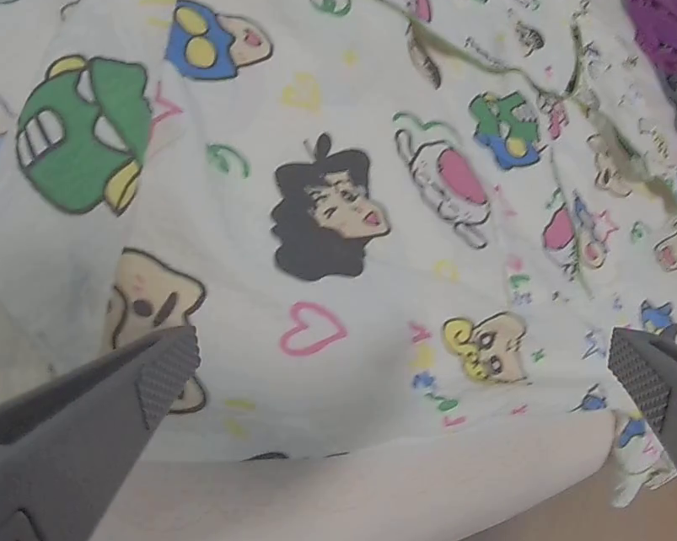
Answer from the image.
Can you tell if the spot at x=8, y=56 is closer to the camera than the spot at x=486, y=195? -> yep
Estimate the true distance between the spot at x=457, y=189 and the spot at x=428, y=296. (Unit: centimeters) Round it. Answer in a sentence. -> It's about 5 cm.
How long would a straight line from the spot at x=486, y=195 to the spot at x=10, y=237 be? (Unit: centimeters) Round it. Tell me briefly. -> Somewhere around 19 cm.
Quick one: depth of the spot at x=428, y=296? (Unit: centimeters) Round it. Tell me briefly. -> 18 cm from the camera.
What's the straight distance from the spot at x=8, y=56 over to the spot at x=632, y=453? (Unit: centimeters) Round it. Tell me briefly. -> 36 cm or so.
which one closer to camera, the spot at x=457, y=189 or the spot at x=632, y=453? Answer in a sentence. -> The spot at x=457, y=189 is closer to the camera.
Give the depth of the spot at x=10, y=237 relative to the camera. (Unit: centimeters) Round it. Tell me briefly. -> Around 11 cm.
